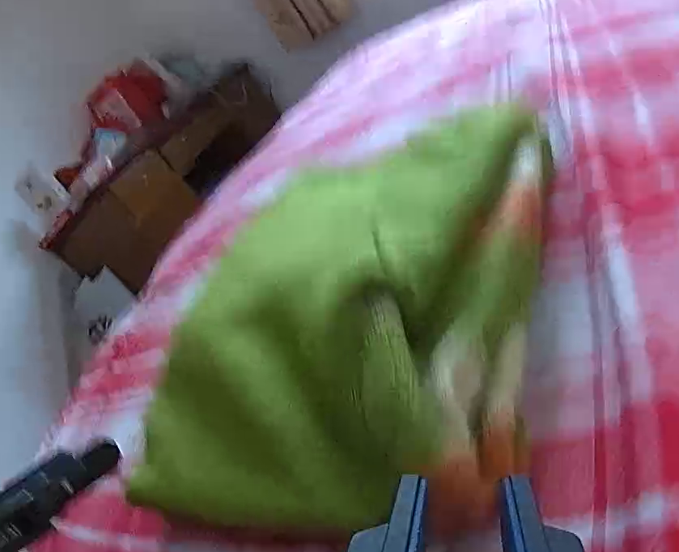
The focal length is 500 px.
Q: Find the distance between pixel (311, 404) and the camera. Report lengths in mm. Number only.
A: 183
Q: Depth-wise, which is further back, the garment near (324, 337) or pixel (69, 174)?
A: pixel (69, 174)
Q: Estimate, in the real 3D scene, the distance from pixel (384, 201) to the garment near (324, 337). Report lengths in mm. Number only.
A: 89
